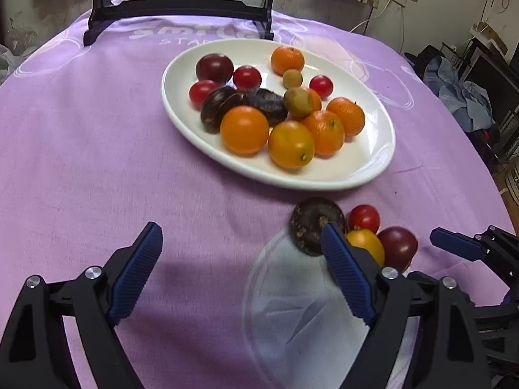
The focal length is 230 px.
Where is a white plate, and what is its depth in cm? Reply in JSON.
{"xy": [365, 156], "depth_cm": 21.1}
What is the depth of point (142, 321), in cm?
10.9
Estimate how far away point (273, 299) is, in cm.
13.2
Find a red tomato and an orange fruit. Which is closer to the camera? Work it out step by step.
Red tomato: pixel (247, 78), depth ≈ 23.7 cm
Orange fruit: pixel (245, 127), depth ≈ 17.5 cm
Depths: 17.5 < 23.7
Closer: orange fruit
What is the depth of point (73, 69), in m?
0.249
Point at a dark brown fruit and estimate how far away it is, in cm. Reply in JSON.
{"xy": [313, 213], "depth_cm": 15.6}
